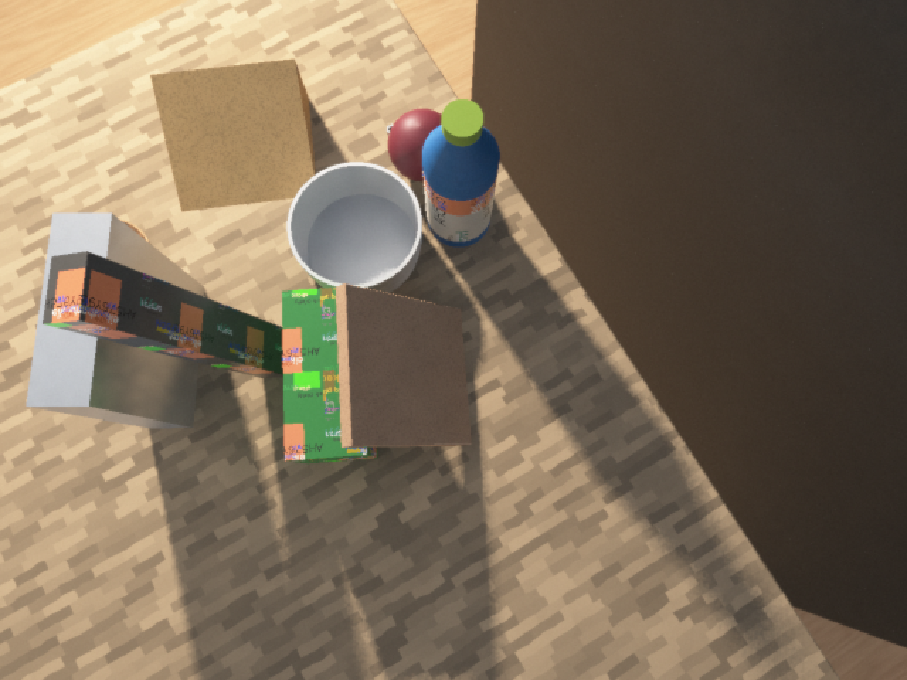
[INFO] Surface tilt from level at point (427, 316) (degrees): 48°
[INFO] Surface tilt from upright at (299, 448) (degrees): 90°
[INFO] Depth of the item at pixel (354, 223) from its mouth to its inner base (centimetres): 5cm
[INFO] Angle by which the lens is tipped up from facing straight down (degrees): 13°
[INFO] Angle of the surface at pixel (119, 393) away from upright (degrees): 0°
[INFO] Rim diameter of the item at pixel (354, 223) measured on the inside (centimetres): 11cm
